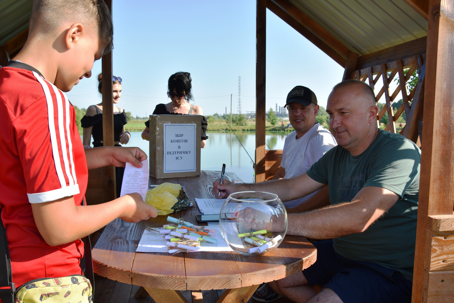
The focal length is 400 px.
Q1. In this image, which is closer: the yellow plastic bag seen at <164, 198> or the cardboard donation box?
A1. the yellow plastic bag

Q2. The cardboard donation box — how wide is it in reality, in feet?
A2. approximately 1 ft

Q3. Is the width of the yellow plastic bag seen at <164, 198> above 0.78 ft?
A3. no

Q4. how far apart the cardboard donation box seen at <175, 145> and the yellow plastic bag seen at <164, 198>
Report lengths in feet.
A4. approximately 3 ft

